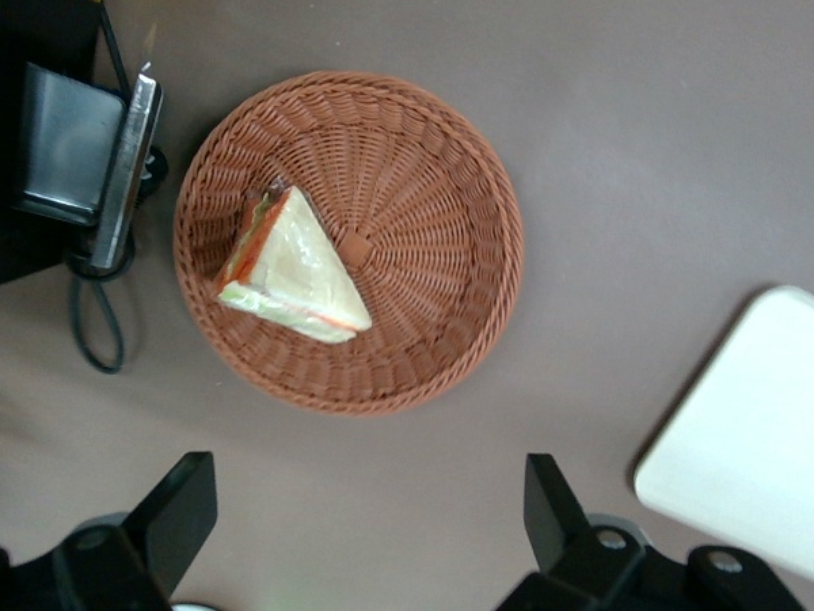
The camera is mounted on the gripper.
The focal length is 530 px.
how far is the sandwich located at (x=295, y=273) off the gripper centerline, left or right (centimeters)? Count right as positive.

-7.7

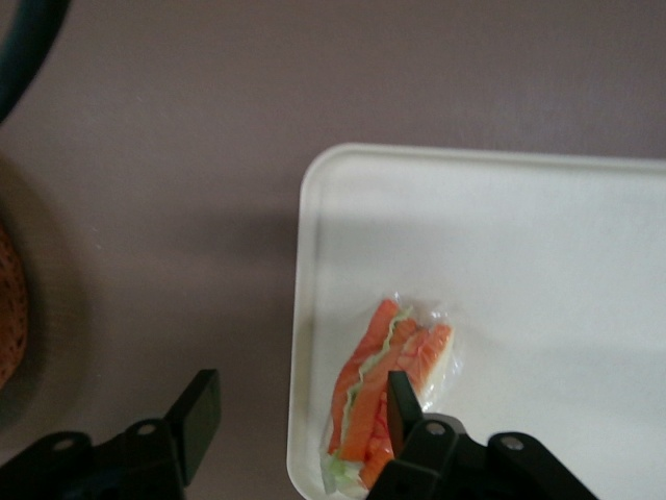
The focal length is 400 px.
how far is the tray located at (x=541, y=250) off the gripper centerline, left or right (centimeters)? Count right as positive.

14.0

